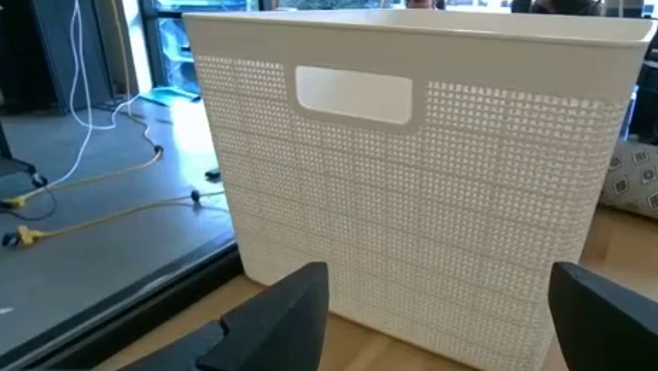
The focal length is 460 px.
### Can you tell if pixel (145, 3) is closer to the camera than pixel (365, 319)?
Nope

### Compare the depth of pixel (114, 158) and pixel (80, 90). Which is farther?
Pixel (80, 90)

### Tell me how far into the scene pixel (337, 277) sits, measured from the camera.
1 foot

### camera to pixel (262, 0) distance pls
14 feet

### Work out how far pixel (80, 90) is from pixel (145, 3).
3 feet

